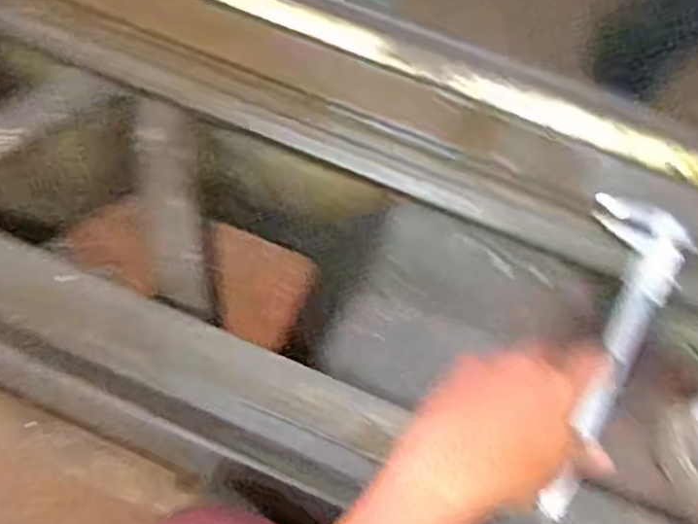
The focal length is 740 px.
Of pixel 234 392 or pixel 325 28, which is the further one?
pixel 325 28

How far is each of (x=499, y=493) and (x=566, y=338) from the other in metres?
0.390

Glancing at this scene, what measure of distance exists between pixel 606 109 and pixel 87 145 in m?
0.592

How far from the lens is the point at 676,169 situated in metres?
0.852

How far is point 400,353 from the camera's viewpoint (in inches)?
29.28

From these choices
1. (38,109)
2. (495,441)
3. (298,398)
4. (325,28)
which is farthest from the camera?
(325,28)

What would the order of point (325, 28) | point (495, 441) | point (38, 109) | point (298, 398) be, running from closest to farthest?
point (495, 441) → point (298, 398) → point (38, 109) → point (325, 28)

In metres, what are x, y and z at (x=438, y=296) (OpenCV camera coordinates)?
(0.091, 0.037, 0.751)

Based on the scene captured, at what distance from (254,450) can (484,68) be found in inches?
21.10

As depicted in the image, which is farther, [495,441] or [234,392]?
[234,392]

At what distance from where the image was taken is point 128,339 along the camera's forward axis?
2.081 ft

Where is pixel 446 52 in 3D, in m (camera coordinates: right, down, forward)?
(0.115, -0.244, 0.913)

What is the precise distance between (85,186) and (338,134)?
1.081ft

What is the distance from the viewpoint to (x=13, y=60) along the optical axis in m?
0.798

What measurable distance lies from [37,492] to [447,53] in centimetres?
111.4

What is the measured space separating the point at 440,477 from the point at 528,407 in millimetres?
62

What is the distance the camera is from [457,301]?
0.749m

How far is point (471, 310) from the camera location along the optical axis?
74.7cm

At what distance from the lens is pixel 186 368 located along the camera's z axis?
24.85 inches

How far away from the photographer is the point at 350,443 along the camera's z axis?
1.978 feet

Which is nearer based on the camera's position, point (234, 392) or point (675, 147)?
point (234, 392)

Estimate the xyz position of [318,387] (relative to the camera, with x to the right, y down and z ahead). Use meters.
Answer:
(-0.026, 0.110, 0.628)

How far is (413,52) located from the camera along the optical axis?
3.000 feet
